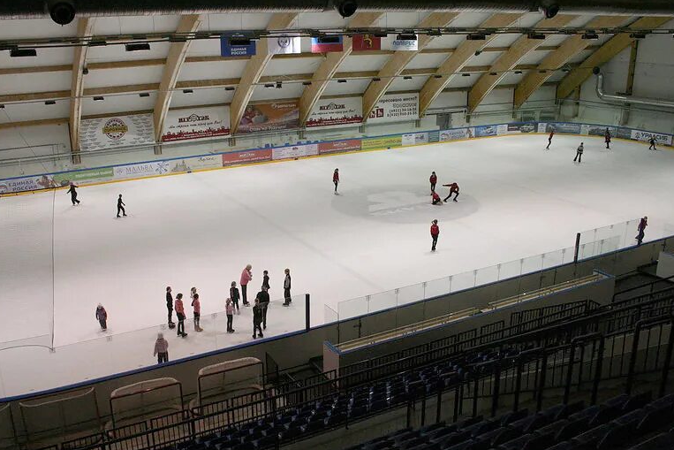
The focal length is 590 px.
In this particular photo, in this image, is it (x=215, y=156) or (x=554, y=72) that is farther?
(x=554, y=72)

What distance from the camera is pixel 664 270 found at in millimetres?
18403

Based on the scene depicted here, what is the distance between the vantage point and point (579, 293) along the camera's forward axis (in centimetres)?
1631

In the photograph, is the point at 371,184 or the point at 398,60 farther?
the point at 398,60

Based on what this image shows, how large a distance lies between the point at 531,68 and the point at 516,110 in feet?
10.1

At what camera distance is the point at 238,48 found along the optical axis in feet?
69.4

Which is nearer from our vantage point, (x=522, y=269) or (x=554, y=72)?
(x=522, y=269)

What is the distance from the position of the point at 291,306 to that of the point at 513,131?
30511 millimetres

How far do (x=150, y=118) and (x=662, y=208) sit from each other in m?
25.0

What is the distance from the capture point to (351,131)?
126 feet

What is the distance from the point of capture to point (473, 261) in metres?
18.6

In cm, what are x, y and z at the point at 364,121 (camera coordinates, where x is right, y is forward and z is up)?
(179, 3908, 679)

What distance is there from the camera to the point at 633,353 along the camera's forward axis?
25.0 ft

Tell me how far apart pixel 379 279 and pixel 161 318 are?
6.21m

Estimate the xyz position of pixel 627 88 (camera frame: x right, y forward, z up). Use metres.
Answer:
(20.74, 43.09, 9.72)

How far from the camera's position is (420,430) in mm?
8243

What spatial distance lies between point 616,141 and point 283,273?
2896 centimetres

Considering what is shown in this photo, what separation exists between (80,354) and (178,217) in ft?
36.8

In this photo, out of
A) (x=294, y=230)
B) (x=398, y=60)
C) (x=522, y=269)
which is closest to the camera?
(x=522, y=269)

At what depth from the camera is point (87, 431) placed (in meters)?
11.9

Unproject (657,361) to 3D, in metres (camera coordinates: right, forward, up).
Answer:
(4.74, 8.91, -2.01)

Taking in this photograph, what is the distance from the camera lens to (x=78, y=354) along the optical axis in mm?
12362

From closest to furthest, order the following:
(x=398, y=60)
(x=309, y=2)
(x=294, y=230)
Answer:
(x=309, y=2), (x=294, y=230), (x=398, y=60)
